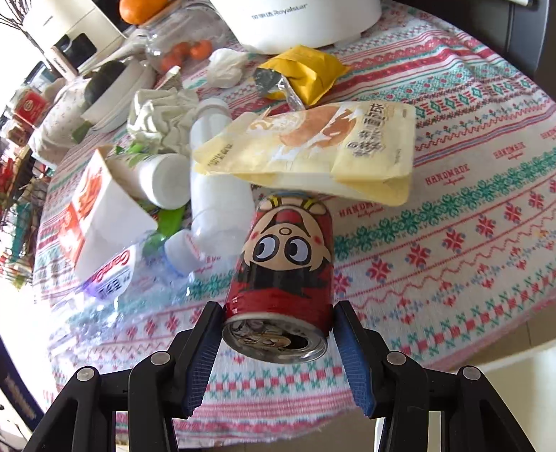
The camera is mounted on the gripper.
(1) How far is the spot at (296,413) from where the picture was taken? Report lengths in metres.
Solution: 0.147 metres
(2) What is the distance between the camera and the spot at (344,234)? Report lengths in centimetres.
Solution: 18.6 centimetres
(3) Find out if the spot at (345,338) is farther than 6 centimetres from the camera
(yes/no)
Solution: yes
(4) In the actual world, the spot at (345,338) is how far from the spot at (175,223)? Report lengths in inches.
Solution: 7.9 inches
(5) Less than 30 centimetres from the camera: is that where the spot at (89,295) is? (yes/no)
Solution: yes
